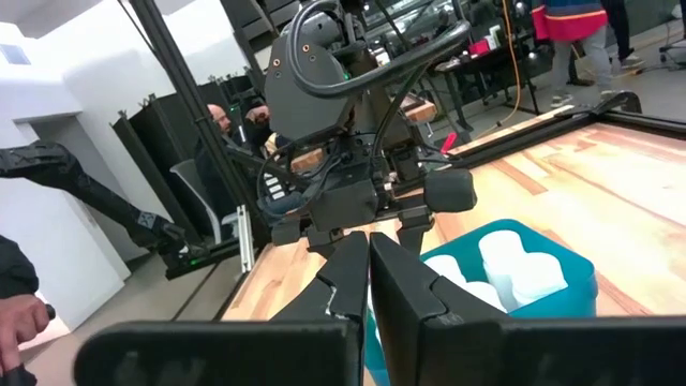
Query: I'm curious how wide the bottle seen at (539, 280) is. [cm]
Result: Approximately 3.7 centimeters.
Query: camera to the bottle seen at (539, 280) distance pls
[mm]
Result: It's roughly 256 millimeters from the lens.
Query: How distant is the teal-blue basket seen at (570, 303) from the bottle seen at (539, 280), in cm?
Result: The distance is about 2.5 centimeters.
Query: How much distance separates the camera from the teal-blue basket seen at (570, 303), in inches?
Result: Estimated at 9.8 inches.
